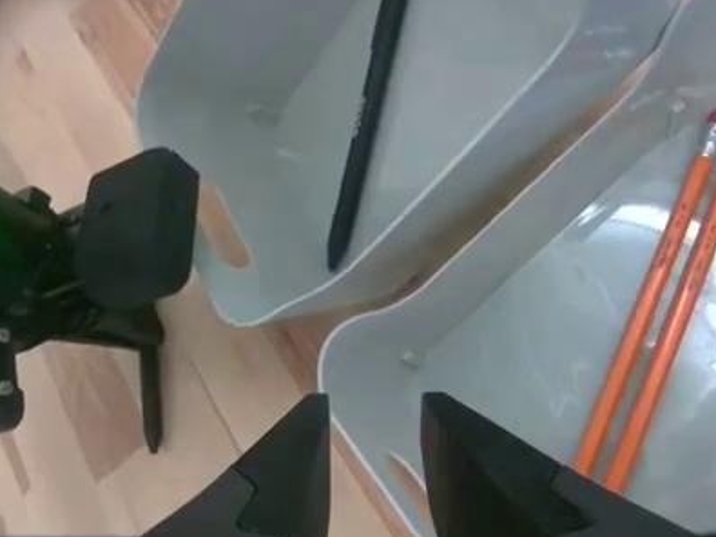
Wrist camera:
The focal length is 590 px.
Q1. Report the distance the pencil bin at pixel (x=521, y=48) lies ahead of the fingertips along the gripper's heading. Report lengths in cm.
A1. 20.8cm along the approach axis.

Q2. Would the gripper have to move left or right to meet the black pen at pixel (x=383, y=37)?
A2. From what I can see, right.

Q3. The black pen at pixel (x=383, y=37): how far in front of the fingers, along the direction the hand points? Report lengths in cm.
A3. 23.9cm.

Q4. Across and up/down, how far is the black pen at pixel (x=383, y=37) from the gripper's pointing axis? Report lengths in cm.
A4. Move 2.3cm right and 8.2cm up.

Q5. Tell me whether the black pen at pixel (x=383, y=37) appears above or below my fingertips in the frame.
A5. In the frame, the black pen at pixel (x=383, y=37) is above the fingertips.

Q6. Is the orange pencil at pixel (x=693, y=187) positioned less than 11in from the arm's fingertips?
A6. Yes

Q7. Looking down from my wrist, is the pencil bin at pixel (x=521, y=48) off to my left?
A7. No

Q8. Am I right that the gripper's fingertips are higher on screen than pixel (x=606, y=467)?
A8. Yes.

